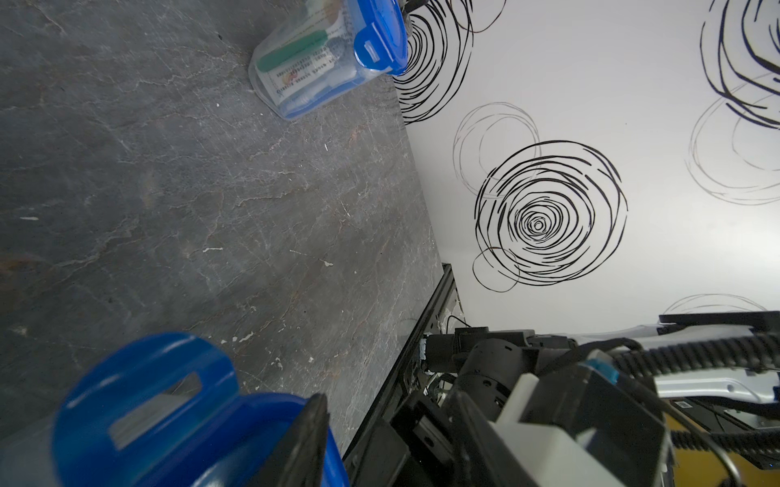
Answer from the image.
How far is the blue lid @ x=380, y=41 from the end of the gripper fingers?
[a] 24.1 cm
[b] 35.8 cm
a

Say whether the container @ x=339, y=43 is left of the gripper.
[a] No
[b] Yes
b

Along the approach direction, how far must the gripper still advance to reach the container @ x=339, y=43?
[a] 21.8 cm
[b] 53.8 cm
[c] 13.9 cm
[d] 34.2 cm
a

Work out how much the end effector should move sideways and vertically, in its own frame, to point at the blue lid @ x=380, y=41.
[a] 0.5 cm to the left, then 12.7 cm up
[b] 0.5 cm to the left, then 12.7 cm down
a

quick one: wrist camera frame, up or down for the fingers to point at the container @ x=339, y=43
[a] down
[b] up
b

